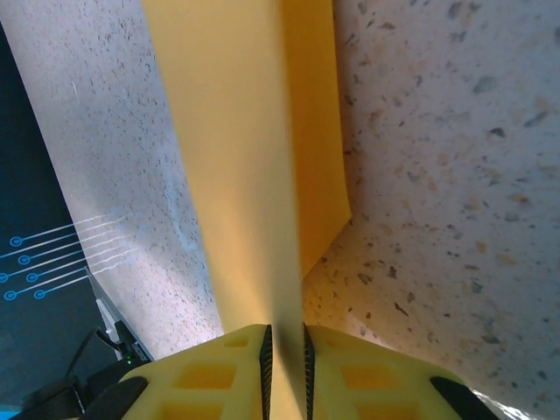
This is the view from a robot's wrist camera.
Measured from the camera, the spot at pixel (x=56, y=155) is 19.1 in away.
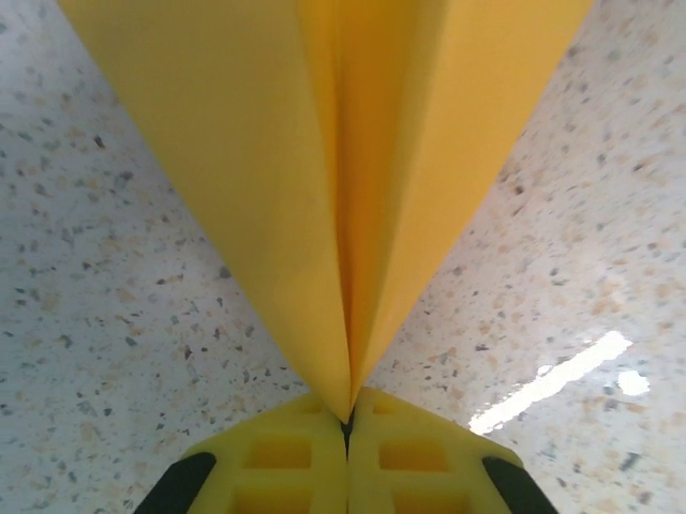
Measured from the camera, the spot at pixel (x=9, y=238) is 4.3 in away.
